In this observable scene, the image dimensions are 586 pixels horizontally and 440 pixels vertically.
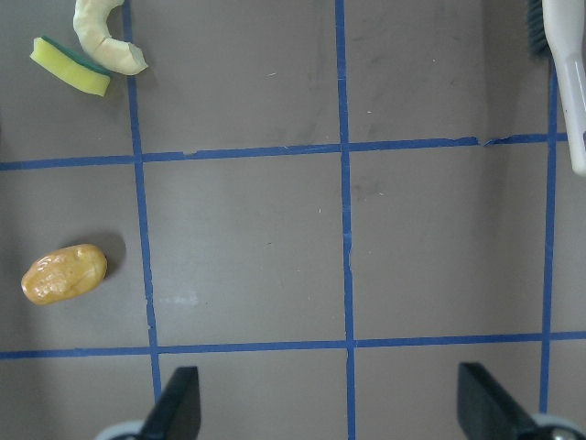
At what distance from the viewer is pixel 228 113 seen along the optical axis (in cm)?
49.3

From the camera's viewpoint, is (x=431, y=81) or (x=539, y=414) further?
(x=539, y=414)

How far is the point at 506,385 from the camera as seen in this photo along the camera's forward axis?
0.523 m

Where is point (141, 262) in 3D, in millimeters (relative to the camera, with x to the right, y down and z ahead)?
(-186, 50, 518)

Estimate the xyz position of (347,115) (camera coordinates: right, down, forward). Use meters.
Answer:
(0.061, -0.121, 0.489)

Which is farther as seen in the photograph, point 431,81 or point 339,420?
point 339,420

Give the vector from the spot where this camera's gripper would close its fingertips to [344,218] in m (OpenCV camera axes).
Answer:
(0.048, -0.061, 0.343)

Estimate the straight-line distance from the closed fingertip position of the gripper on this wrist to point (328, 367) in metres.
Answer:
0.387

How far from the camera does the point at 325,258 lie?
20.08 inches

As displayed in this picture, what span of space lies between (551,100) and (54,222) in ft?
1.969

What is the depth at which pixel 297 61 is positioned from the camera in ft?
1.585

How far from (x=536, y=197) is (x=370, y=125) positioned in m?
0.211

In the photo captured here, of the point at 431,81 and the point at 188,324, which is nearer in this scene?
the point at 431,81

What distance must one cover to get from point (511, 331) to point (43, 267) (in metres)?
0.548

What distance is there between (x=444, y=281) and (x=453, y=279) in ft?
0.037

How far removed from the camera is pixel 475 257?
19.86 inches

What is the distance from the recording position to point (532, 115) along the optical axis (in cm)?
48.2

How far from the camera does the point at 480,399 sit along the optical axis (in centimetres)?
12.7

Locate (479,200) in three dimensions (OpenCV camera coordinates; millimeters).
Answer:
(216, -25, 496)

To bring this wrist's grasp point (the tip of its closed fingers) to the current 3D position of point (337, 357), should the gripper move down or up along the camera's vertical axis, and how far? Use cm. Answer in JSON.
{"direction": "down", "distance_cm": 11.1}

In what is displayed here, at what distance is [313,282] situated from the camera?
0.514m

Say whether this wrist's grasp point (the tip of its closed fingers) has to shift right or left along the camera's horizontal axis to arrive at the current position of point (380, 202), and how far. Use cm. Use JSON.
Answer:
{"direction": "right", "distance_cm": 8.9}

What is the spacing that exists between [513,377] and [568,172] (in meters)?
0.254

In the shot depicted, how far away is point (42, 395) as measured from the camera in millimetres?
543

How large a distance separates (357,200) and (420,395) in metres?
0.256
